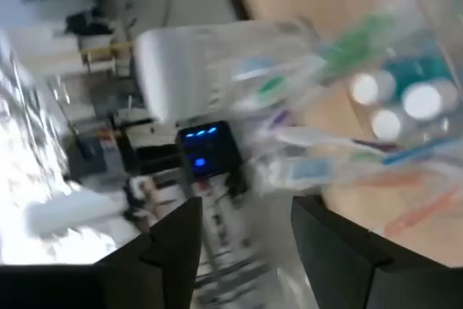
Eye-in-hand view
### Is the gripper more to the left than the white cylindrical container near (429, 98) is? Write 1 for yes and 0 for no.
1

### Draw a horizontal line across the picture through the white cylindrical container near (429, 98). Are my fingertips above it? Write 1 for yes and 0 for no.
0

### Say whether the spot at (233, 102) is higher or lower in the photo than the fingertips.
higher

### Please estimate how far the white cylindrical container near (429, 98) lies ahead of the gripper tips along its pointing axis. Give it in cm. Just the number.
7.3

